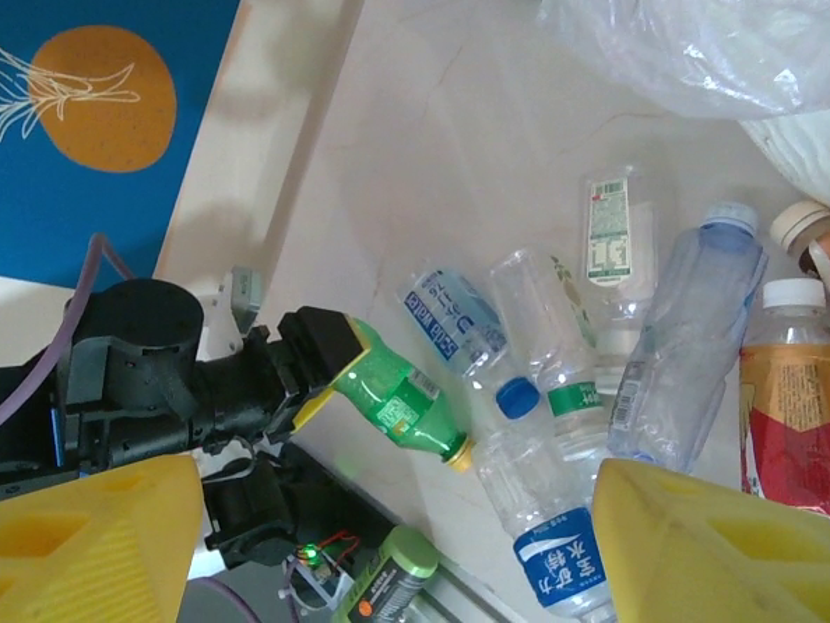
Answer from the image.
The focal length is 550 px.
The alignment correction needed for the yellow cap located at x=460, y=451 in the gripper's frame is 2 in right and 10 in down.
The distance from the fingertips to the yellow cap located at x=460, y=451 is 15 in.
